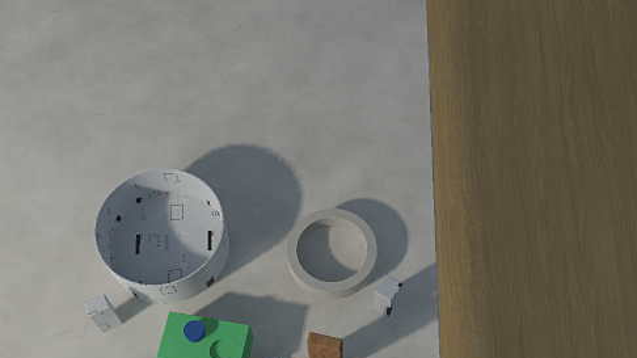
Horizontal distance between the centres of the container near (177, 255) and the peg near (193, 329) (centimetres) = 12.0
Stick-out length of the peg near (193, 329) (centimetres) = 1.0
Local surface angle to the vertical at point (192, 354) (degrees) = 90
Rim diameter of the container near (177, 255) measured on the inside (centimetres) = 13.3
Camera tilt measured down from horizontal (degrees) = 62
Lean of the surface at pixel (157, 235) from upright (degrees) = 90
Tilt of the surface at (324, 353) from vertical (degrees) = 0
